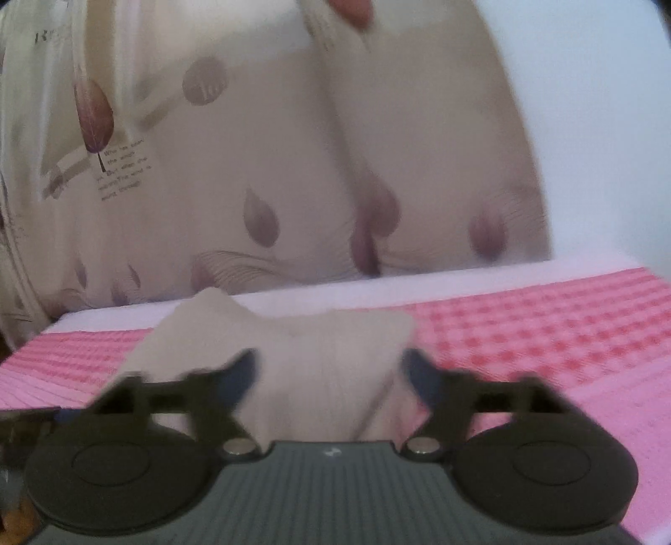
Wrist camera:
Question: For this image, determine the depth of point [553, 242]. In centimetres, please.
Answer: Approximately 37.7 centimetres.

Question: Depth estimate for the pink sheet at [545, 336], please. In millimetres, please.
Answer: Close to 227 millimetres.

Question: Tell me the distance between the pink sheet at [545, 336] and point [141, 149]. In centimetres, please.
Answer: The distance is about 58.7 centimetres.

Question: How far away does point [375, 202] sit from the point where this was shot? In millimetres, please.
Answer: Somewhere near 363 millimetres.

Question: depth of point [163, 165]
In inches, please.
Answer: I'd estimate 16.4 inches.

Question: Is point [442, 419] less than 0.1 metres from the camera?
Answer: yes

